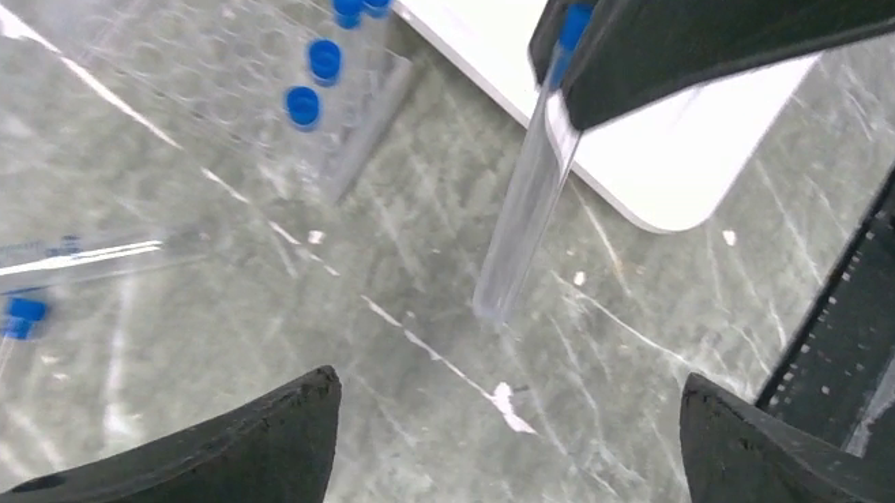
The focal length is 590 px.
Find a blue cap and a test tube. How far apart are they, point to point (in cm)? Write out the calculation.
Blue cap: at (324, 56), depth ≈ 22.4 cm
Test tube: at (541, 172), depth ≈ 14.2 cm
Offset across the image ≈ 10.4 cm
Depth offset = 22.4 − 14.2 = 8.2 cm
Distance = √(offset across the image² + depth offset²) = √(10.4² + 8.2²) = 13.2 cm
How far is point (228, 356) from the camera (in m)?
0.277
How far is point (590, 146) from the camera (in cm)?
29.9
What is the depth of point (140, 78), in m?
0.279
